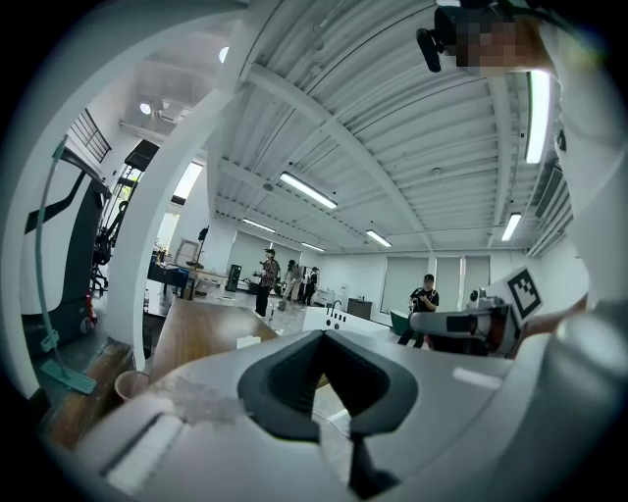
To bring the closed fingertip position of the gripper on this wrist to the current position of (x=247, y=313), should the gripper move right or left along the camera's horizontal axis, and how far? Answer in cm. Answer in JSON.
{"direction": "left", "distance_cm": 55.9}

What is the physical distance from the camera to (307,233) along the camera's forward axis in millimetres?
5119

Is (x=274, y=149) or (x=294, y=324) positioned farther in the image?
(x=294, y=324)

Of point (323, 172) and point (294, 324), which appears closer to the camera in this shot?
point (323, 172)

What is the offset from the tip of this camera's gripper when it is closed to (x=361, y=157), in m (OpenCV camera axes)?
(0.525, -1.272, 1.512)

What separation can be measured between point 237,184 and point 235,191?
0.407 meters

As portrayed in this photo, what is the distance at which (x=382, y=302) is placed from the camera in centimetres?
467.0

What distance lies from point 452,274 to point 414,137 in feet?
12.885

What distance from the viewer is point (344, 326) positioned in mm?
2157

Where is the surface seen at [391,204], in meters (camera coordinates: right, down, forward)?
(1.453, -1.016, 2.736)

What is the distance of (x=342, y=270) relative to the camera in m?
5.744

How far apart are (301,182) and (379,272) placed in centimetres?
400.9

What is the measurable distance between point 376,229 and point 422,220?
1.278 m

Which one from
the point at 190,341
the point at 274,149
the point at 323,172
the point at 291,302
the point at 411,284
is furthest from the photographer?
the point at 291,302

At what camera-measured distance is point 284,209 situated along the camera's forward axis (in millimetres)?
3946

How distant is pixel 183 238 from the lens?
431.6cm

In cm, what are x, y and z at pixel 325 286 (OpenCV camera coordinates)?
(26.7, 132.2, 600.4)

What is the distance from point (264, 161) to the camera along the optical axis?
2257mm

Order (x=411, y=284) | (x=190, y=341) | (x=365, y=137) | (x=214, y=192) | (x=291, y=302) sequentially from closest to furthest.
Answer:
(x=190, y=341)
(x=365, y=137)
(x=214, y=192)
(x=411, y=284)
(x=291, y=302)

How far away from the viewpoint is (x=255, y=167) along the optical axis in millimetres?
2422

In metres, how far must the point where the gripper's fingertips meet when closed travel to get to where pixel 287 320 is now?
3.787

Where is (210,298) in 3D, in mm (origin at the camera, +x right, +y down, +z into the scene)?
(-2804, 1139, 3269)

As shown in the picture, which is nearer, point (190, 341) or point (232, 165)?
point (190, 341)

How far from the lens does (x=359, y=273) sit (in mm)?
5371

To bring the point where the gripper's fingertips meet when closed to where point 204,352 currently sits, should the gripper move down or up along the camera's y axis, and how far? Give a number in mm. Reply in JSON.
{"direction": "down", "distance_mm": 316}

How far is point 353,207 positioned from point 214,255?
194.39 inches

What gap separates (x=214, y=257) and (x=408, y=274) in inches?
263.22
